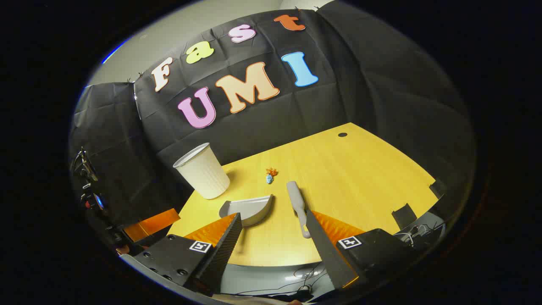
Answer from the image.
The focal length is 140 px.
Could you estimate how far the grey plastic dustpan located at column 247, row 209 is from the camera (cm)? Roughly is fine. It's roughly 50 cm from the lens.
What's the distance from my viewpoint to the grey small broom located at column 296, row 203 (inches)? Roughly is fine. It's about 14 in away.
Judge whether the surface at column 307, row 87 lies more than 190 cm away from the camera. No
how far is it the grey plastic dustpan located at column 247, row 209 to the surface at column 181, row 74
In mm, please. Around 1144 mm.
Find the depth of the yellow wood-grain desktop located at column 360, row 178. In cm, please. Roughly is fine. Roughly 42 cm.
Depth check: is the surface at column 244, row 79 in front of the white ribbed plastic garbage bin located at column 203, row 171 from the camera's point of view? No
